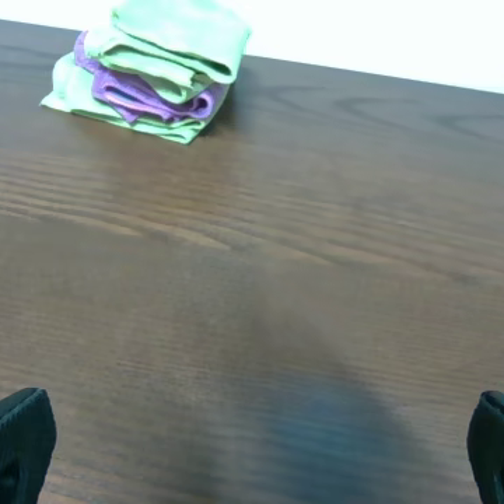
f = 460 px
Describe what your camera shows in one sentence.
A small stack of folded green and purple cloths sits near the far edge of a dark brown wooden table, with the tips of my gripper visible at the lower corners.

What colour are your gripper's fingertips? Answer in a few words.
Black or very dark

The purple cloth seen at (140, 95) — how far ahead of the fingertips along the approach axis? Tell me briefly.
Close to 33.5 cm.

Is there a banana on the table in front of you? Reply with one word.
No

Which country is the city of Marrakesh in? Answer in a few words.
Morocco

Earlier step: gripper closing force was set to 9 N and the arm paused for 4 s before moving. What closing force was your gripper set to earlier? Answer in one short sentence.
The gripper closing force was set to 9 N.

